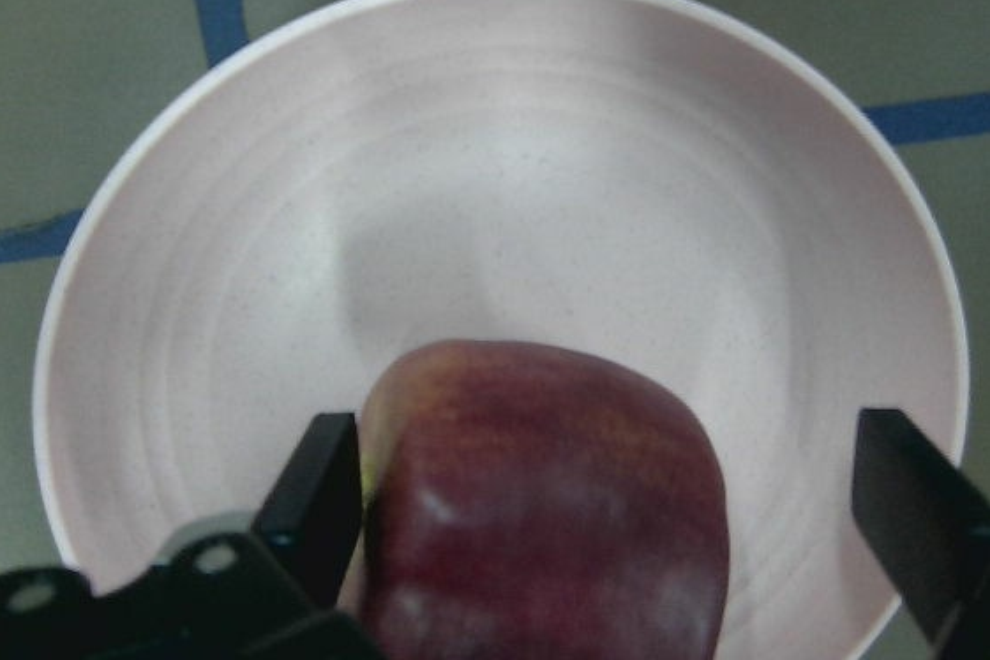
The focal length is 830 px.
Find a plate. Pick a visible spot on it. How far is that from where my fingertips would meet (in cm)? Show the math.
Where the fingertips would meet: pixel (605, 434), depth ≈ 15.9 cm
Plate: pixel (576, 161), depth ≈ 18.3 cm
Forward = object depth - fingertip depth = 18.3 - 15.9 = 2.4 cm
Right of the fingertips ≈ -0.5 cm
Down from the fingertips ≈ -5.5 cm
Total distance = √(forward² + right² + down²) = √(2.4² + (-0.5)² + (-5.5)²) = 6.0 cm
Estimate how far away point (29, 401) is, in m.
0.190
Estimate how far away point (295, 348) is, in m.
0.187
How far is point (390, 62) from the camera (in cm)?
16.4
